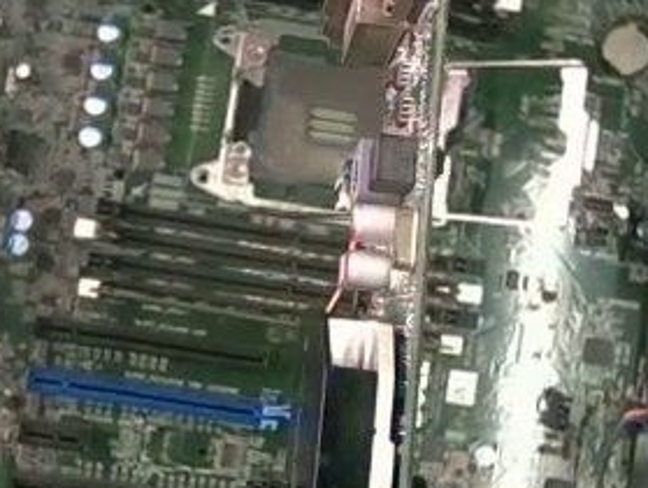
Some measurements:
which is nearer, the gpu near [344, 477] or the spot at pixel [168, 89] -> The gpu near [344, 477]
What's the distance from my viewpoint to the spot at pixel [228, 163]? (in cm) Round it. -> 36 cm
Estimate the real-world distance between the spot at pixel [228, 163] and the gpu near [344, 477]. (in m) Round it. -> 0.24 m
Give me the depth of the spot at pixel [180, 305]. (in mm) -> 358 mm
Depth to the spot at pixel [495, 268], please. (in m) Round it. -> 0.37 m
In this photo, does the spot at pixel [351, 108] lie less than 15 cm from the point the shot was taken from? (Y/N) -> N
